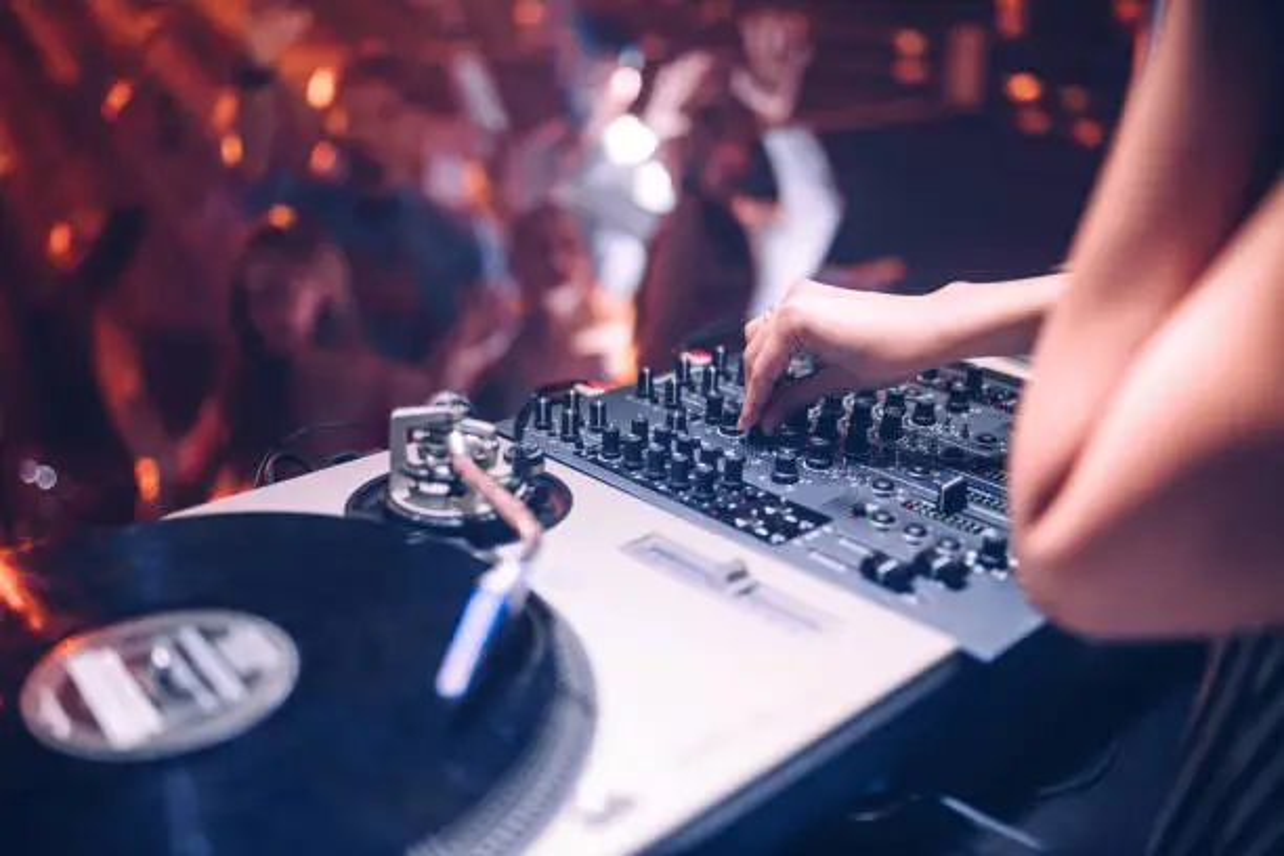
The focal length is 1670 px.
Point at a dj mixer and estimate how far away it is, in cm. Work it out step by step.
Pixel: (821, 483)
Opposite edges: (531, 408), (1006, 533)
Apparent size = √((1006 − 531)² + (533 − 408)²) = 491 px
Physical size ≈ 30.0 cm
Depth = focal length × physical size ÷ apparent size = 1670 × 30.0 ÷ 491 = 102.0 cm
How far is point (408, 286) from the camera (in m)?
1.498
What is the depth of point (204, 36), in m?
1.298
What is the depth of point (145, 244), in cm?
130.9
